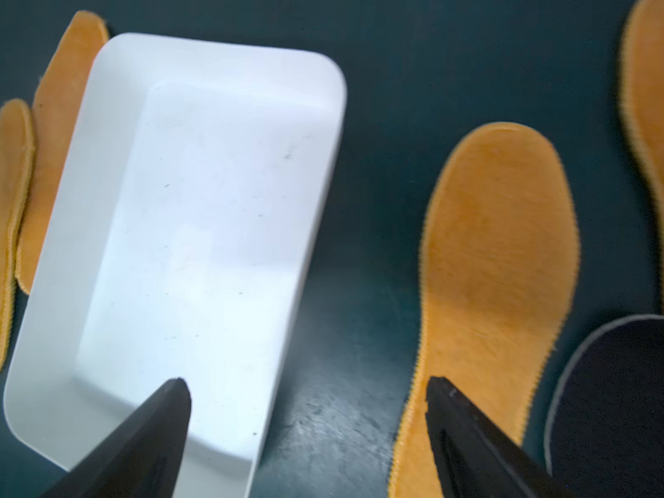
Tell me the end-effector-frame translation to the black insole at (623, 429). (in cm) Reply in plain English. 16.4 cm to the right, 6.3 cm down and 3.1 cm forward from the fingertips.
